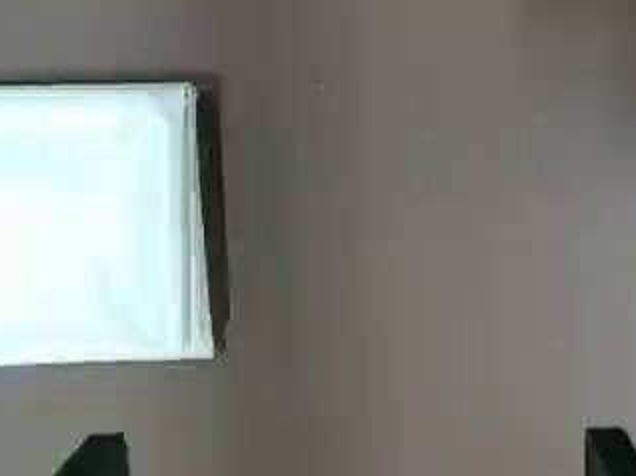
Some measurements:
- Distance of pixel (x=117, y=181) from the lens? No need to be exact. Spell it out.
- Sixty-six centimetres
- Pixel (x=341, y=85) is how far from the camera? No need to be exact. Spell it out.
- Sixty-three centimetres
- Say how far pixel (x=597, y=65) is from pixel (x=341, y=85). No need to be exact. Spell it out.
- Twenty-one centimetres
- Distance of pixel (x=373, y=237) from camera < 40 centimetres?
- No
- how far away is pixel (x=605, y=207) from the camera in this shot
No need to be exact. Spell it out.
- Sixty-three centimetres
- I'd like the distance from the camera to pixel (x=451, y=365). No need to be exact. Spell it out.
- Sixty-eight centimetres
- please estimate depth for pixel (x=299, y=343)
No need to be exact. Spell it out.
- Sixty-nine centimetres
